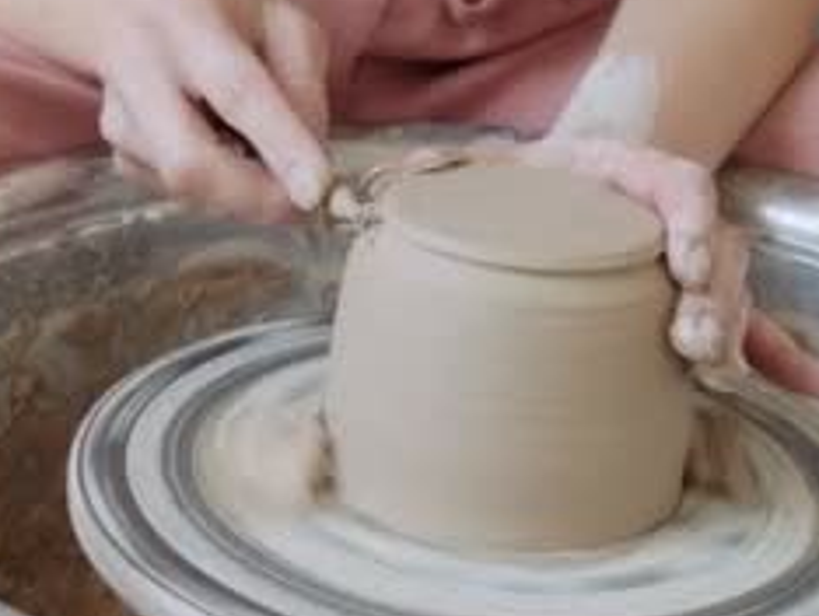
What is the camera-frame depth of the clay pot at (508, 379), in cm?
78.6
